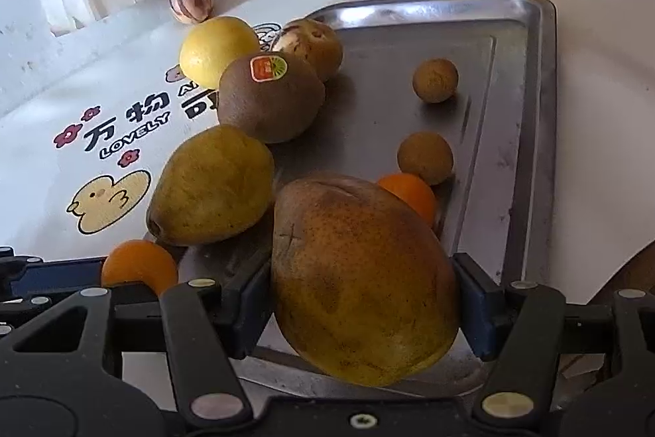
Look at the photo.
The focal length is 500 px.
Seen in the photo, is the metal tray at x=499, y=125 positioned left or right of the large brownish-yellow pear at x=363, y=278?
right

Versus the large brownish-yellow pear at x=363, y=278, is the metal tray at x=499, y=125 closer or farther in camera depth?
farther

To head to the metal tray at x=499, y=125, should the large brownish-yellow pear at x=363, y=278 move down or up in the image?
up

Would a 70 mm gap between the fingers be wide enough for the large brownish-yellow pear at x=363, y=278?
yes

